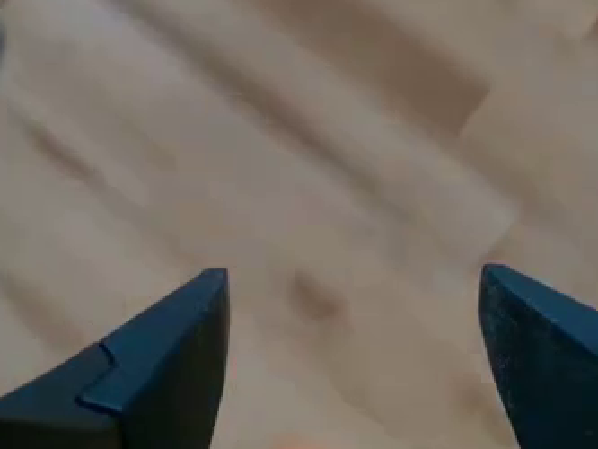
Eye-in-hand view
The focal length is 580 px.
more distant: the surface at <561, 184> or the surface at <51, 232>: The surface at <51, 232>
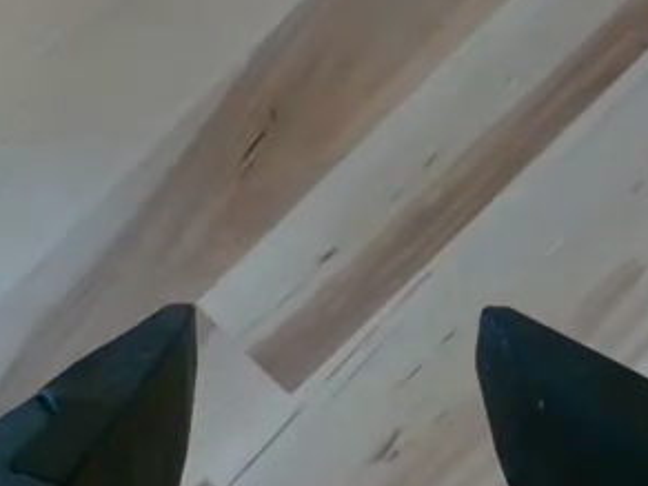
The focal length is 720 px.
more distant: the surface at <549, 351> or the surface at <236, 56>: The surface at <236, 56>
